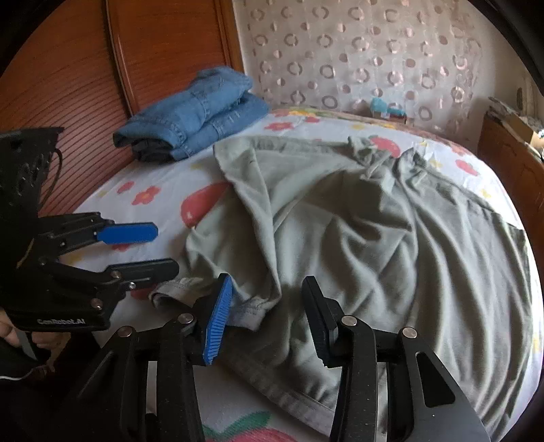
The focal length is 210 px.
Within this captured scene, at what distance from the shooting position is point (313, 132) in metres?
0.32

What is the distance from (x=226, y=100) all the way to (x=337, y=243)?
31.6 centimetres

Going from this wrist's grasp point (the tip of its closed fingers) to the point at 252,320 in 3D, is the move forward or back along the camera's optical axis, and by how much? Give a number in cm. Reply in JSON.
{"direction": "back", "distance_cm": 2.3}

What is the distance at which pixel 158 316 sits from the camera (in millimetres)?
124

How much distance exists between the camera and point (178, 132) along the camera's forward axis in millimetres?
254

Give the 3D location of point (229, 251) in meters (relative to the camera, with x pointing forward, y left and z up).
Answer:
(0.152, 0.027, -0.019)

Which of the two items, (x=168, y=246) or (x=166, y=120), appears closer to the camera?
(x=168, y=246)

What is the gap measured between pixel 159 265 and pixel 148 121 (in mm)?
249

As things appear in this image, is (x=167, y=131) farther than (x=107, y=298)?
Yes

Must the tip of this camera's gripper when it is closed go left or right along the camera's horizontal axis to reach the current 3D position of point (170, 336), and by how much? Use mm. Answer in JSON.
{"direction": "left", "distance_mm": 37}

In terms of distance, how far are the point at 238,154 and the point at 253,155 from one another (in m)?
0.02

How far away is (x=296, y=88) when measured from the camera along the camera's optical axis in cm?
176.6

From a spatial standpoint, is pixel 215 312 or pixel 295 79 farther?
pixel 295 79

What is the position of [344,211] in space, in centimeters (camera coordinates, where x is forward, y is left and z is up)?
(16.3, -6.4, 1.1)

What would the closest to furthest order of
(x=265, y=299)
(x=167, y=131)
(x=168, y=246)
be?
(x=265, y=299), (x=168, y=246), (x=167, y=131)

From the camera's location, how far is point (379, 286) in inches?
4.55

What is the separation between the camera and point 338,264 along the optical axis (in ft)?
0.43

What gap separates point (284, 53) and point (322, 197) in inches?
83.61

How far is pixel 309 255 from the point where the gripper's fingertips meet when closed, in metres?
0.04

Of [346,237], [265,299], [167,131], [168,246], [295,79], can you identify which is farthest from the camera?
[295,79]

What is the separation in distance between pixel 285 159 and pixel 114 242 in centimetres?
21.0

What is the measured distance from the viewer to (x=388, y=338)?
65 millimetres

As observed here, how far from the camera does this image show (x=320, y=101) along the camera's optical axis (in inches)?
69.15

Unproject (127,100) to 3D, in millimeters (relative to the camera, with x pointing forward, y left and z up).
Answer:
(595, 565, 508)

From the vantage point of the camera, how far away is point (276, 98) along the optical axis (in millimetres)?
1946

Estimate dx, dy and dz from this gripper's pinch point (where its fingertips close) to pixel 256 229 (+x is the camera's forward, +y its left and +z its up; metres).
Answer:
(0.019, 0.008, 0.033)

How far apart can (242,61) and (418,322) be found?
2.48 m
